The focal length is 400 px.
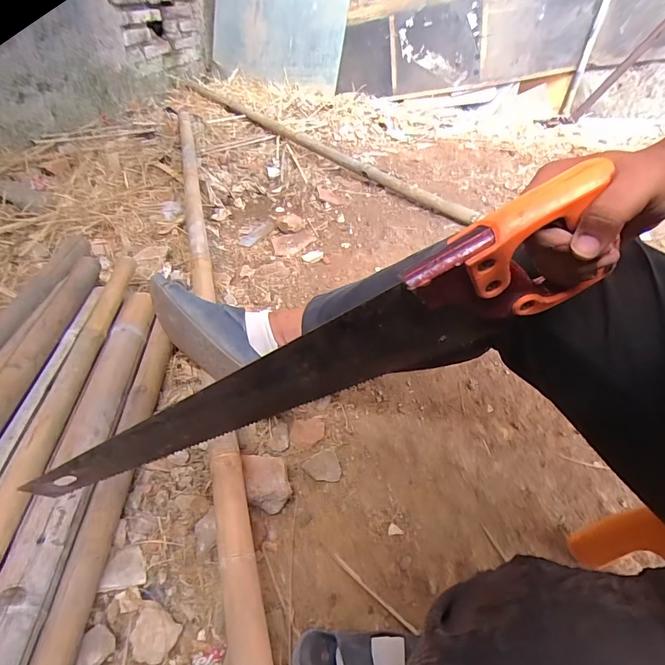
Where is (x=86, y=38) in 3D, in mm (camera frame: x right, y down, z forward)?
(-1043, -1249, 1691)

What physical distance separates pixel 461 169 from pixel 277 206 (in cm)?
90.7

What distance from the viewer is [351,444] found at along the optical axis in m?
0.68

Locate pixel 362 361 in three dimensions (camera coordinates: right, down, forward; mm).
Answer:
(25, 24, 344)

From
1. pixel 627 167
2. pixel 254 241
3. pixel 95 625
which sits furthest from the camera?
pixel 254 241

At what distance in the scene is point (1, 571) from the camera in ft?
1.41

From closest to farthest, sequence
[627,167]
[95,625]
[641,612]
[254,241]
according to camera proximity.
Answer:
[641,612], [627,167], [95,625], [254,241]

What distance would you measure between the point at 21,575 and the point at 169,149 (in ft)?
4.63

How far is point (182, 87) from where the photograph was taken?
2.23 metres

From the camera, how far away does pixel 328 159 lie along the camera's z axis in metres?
1.70

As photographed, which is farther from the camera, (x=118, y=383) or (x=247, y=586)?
(x=118, y=383)

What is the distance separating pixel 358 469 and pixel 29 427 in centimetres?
47.1

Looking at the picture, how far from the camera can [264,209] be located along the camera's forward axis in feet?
4.37

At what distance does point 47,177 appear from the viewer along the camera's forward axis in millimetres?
1296

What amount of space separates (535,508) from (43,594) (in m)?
0.65

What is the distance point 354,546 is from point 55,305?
2.059ft

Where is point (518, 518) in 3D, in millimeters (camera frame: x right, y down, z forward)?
(275, 275, 601)

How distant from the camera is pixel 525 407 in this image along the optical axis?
0.75 m

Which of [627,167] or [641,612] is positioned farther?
[627,167]

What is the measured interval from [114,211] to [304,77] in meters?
1.92

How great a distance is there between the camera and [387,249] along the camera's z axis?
1.15 meters

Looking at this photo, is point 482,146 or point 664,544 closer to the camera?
point 664,544

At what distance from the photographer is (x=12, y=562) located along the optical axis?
43.6 centimetres
